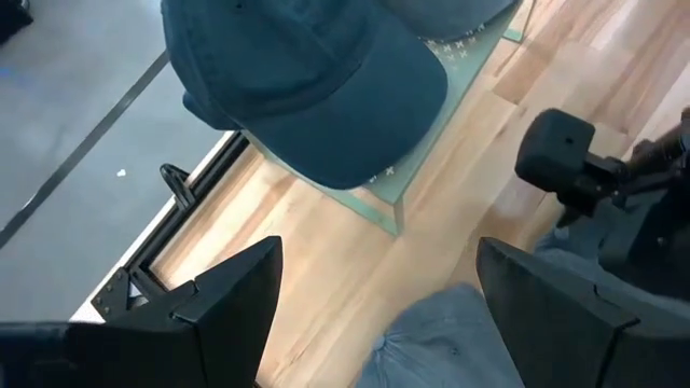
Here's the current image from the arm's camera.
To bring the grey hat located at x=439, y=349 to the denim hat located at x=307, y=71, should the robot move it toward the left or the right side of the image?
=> left
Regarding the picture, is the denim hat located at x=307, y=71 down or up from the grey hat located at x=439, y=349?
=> up
